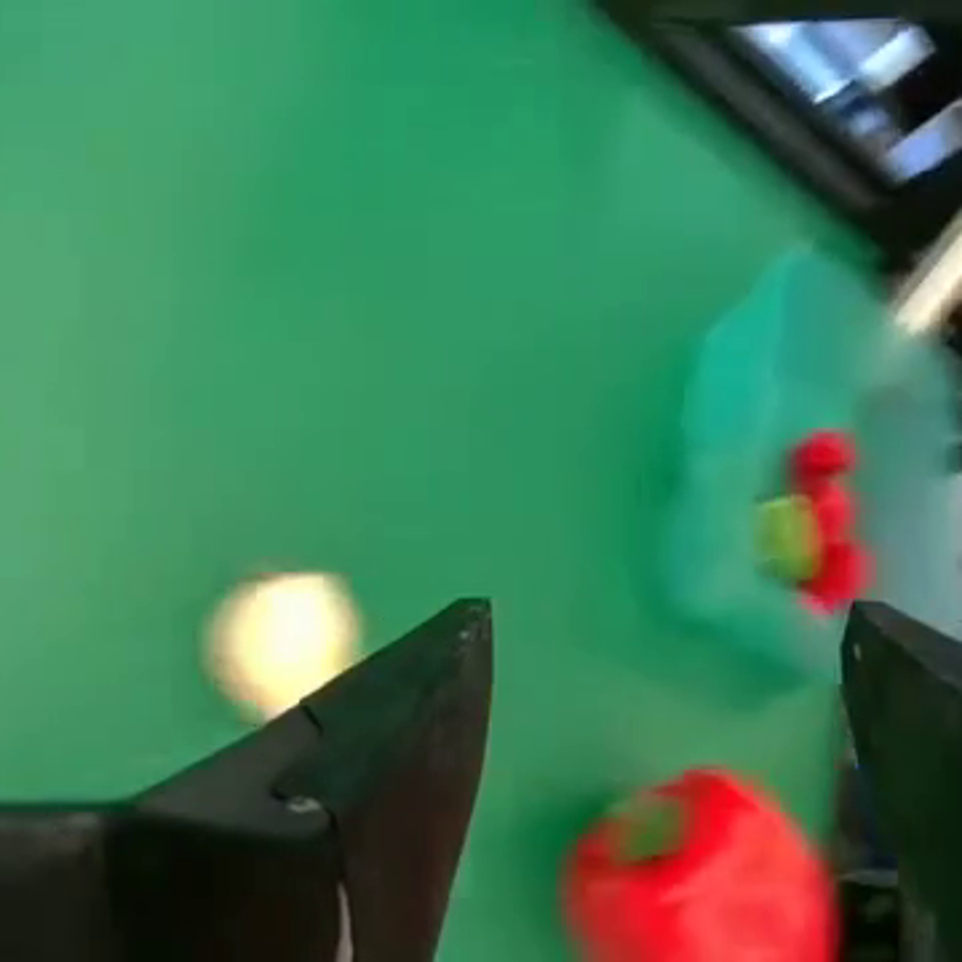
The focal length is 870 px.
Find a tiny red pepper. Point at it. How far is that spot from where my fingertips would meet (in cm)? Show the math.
Where the fingertips would meet: pixel (643, 641), depth ≈ 11.0 cm
Tiny red pepper: pixel (696, 885), depth ≈ 27.6 cm
Ahead = object depth - fingertip depth = 27.6 - 11.0 = 16.6 cm
Right of the fingertips ≈ 3.3 cm
Down from the fingertips ≈ 10.8 cm
Total distance = sqrt(ahead^2 + right^2 + down^2) = sqrt(16.6^2 + 3.3^2 + 10.8^2) = 20.1 cm
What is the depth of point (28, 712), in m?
0.240
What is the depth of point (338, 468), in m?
0.318
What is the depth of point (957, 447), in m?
0.450
